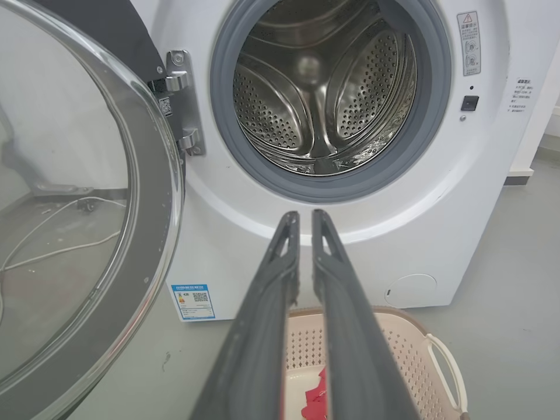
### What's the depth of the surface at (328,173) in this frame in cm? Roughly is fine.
Estimated at 50 centimetres.

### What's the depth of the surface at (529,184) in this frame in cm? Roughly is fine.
Estimated at 112 centimetres.

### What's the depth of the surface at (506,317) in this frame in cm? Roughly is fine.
Estimated at 63 centimetres.

